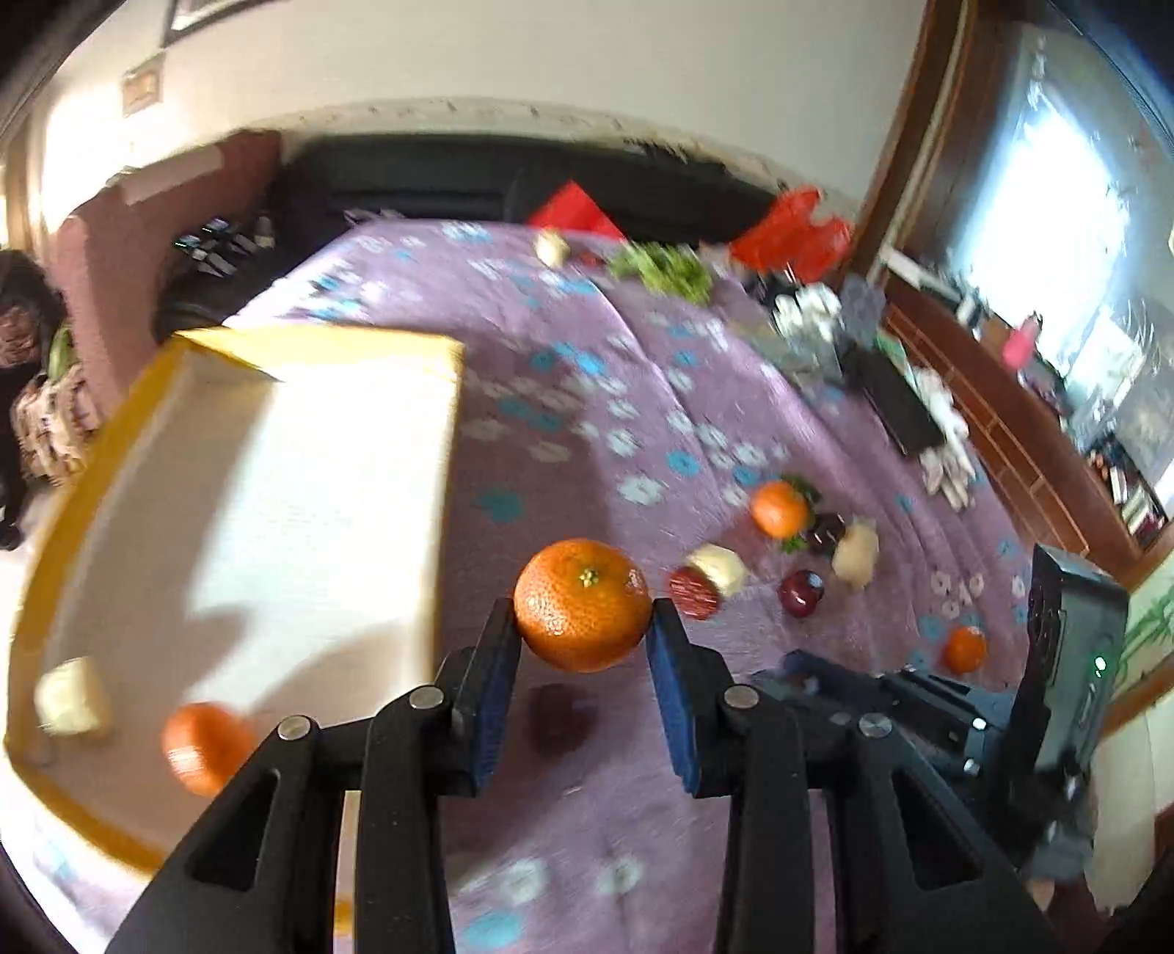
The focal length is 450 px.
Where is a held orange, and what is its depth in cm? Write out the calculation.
Location: (584, 606)
Opposite edges: (532, 556), (629, 653)
Span in pixels = sqrt((629 - 532)^2 + (653 - 556)^2) = 137 px
Real span: about 3.4 cm
Distance = focal length * real span / span in pixels = 450 * 3.4 / 137 = 11.2 cm
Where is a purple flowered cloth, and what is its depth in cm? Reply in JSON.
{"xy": [588, 412], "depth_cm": 31.8}
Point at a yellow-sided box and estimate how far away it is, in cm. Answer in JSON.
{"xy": [243, 514], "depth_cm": 19.6}
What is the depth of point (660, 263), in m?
0.490
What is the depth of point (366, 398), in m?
0.278
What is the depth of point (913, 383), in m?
0.432
